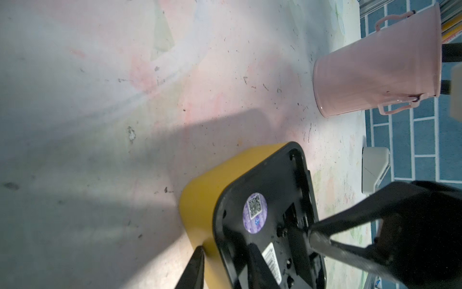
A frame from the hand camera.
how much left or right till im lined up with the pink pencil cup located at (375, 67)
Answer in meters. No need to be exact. right 0.18 meters
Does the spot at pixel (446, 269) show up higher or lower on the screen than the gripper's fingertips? lower
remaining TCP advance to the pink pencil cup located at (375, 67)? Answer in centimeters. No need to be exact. approximately 15 centimeters
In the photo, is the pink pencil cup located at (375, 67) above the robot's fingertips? yes
